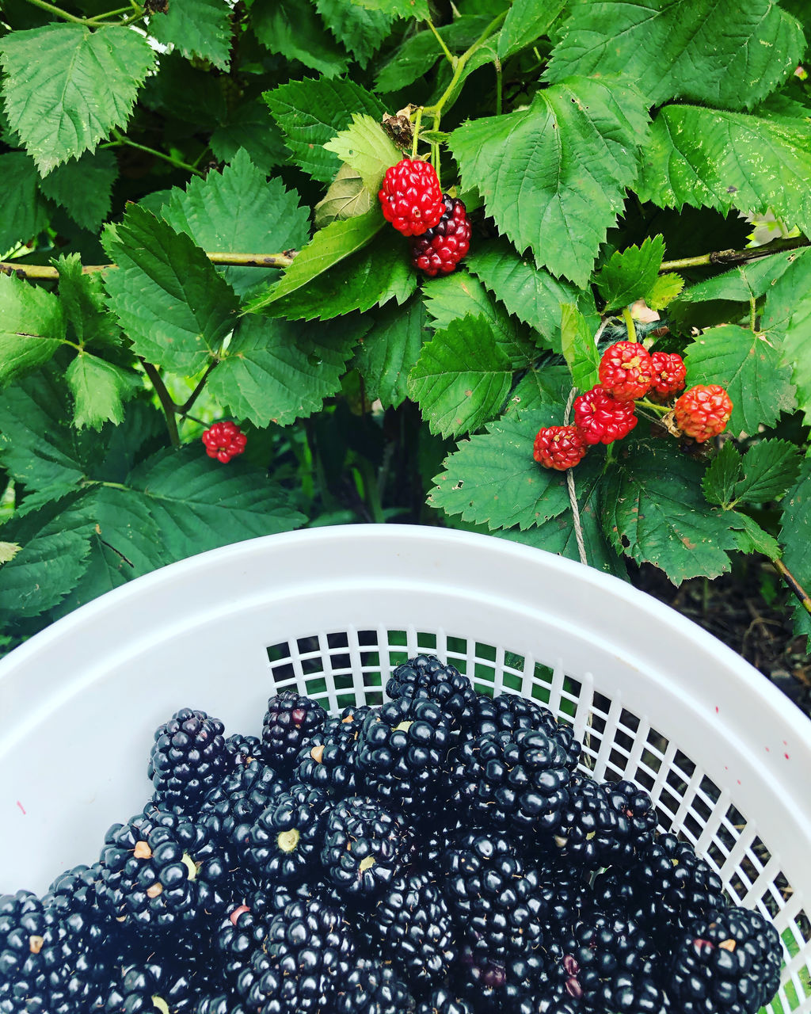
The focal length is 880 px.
Prompt: Find the distance between the green leaf at pixel x=557, y=169 and the camera. (in cm)
Response: 24.1

Prompt: What depth would a depth sensor at the camera report for the ripe blackberry at pixel x=413, y=931, in cm?
Response: 21.4

Prompt: Which one is farther, camera-wise: the spot at x=705, y=723 or the spot at x=659, y=38?
Response: spot at x=659, y=38

